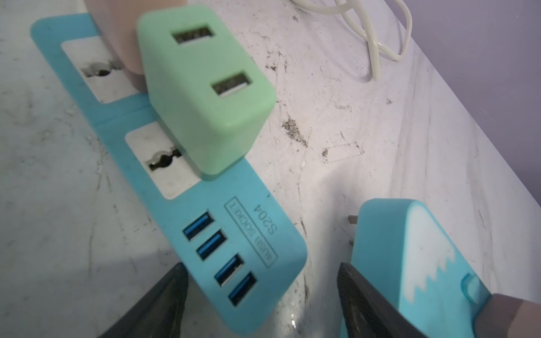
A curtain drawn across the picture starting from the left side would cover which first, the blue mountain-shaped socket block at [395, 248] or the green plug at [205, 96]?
the green plug

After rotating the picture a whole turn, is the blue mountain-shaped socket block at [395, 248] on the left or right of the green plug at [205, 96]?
right

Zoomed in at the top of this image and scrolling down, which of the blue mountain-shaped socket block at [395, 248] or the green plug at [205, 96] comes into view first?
the green plug

